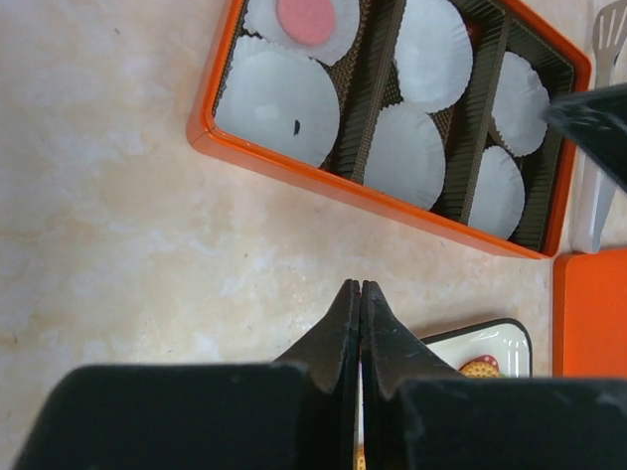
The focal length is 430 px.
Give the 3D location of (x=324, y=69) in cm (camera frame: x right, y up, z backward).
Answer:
(0.9, 12.4, -32.0)

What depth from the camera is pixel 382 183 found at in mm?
342

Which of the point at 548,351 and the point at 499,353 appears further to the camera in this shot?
the point at 548,351

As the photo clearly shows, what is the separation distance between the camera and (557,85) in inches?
15.66

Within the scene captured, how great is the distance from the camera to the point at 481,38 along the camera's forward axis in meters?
0.37

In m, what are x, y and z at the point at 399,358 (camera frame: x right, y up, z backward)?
(0.017, -0.024, -0.082)

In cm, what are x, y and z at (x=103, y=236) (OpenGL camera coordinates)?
(-12.7, -0.1, -27.5)

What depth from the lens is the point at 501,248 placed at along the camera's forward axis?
36.4 cm

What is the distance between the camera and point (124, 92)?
0.28 m

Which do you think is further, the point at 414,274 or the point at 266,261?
the point at 414,274

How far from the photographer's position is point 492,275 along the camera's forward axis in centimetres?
41.5

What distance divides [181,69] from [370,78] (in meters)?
0.13

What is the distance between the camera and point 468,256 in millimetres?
400

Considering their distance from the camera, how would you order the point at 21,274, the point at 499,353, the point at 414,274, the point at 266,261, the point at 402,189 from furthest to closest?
the point at 499,353 > the point at 414,274 > the point at 402,189 > the point at 266,261 > the point at 21,274

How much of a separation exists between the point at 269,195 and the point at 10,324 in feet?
0.56

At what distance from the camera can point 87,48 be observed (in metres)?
0.27

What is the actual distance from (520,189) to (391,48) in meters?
0.20

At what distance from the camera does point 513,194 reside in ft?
1.29

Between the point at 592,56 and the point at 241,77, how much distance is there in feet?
1.42

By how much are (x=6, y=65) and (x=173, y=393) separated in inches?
11.40

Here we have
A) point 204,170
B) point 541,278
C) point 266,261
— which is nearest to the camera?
point 204,170

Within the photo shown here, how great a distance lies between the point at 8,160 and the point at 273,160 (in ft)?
0.47

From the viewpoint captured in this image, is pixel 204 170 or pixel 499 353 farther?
pixel 499 353
